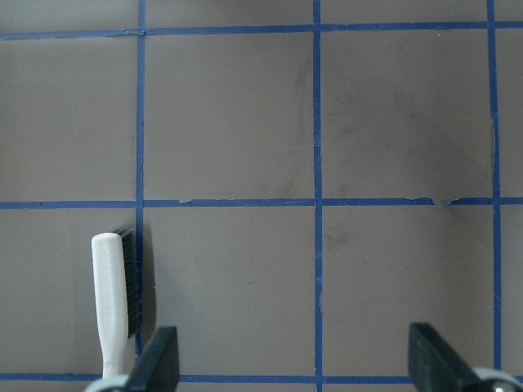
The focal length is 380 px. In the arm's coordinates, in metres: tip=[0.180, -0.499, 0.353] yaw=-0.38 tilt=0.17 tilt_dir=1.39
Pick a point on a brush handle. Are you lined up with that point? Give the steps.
Brush handle: at (106, 244)
Where the gripper would land: (283, 259)
Offset right in the image ≈ -0.216 m
Offset up in the image ≈ 0.026 m
Image right, in the arm's axes = (cos(yaw), sin(yaw)) = (cos(-0.38), sin(-0.38)) = (0.929, -0.371)
Image up, in the arm's axes = (-sin(yaw), cos(yaw)) = (0.371, 0.929)
Move = offset right * image right + offset up * image up = -0.216 * (0.929, -0.371) + 0.026 * (0.371, 0.929) = (-0.191, 0.104) m
Target = tip + move = (0.180, -0.499) + (-0.191, 0.104) = (-0.011, -0.395) m
Length of the move = sqrt((-0.191)^2 + 0.104^2) = 0.217 m
Lined up (within 0.02 m)? 0.217 >= 0.02, so no
